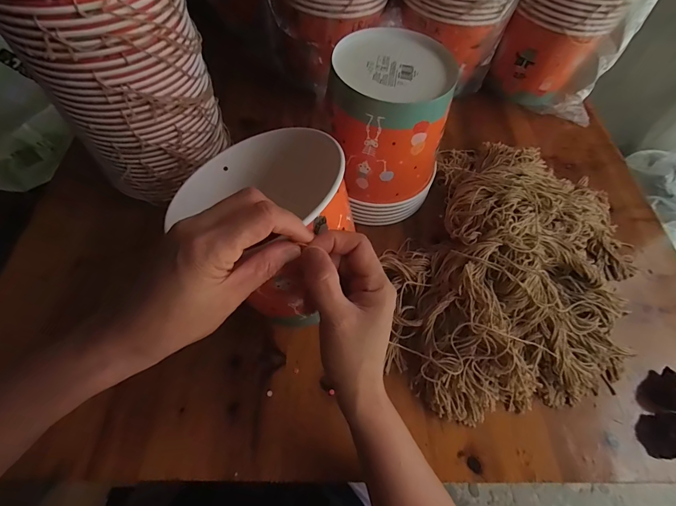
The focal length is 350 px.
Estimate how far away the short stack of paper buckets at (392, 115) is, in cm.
41.7
